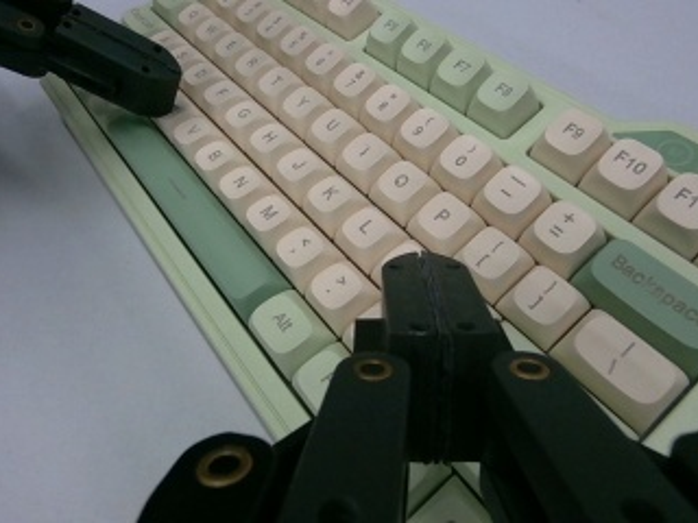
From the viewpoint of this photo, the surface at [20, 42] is 15.5 cm away.
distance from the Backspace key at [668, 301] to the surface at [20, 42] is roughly 20.3 cm
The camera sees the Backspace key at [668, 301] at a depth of 11.1 cm.
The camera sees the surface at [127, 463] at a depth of 15.4 cm.
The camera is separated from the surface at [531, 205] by 13.5 cm.
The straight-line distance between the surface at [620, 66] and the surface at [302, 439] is 20.2 cm.
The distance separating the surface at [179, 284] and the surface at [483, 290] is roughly 9.6 cm.
